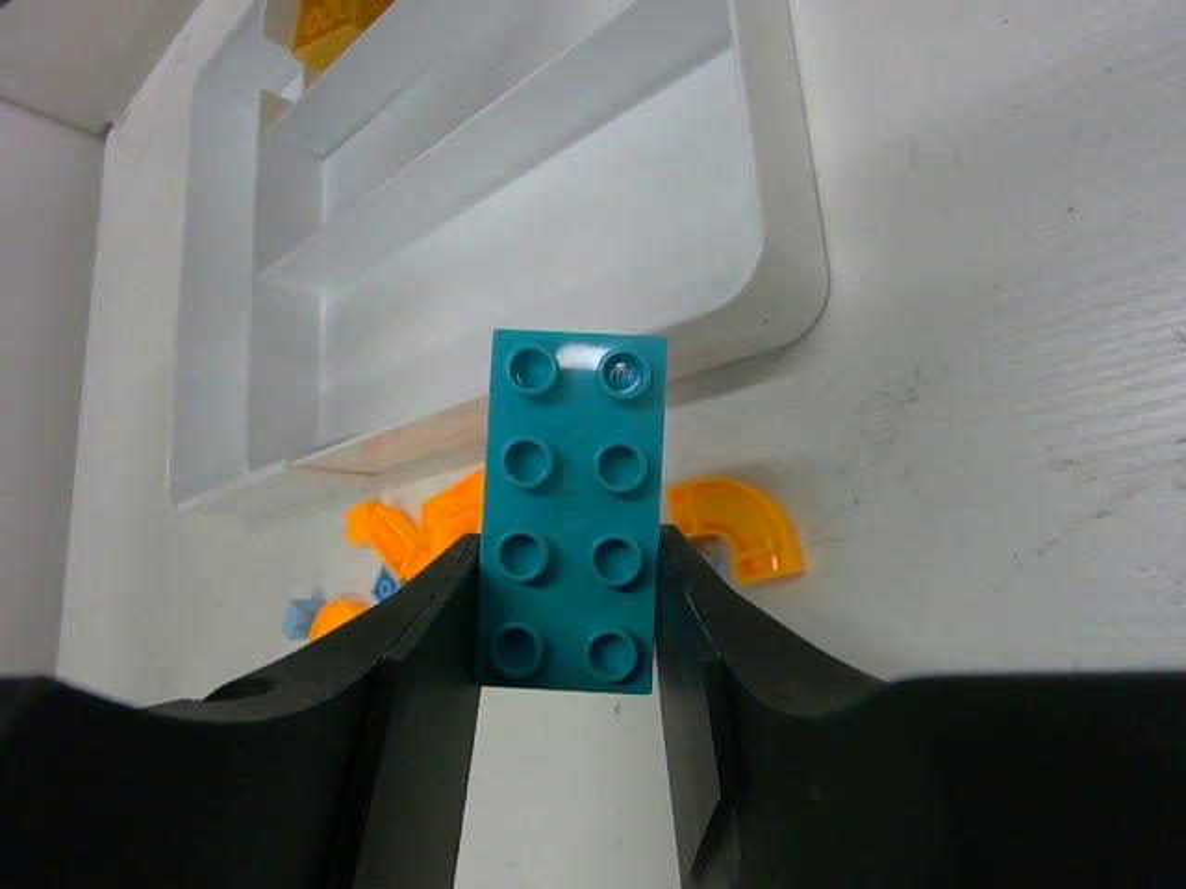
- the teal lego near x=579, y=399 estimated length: 61 mm
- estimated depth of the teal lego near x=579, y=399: 128 mm
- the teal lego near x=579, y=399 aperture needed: 30 mm
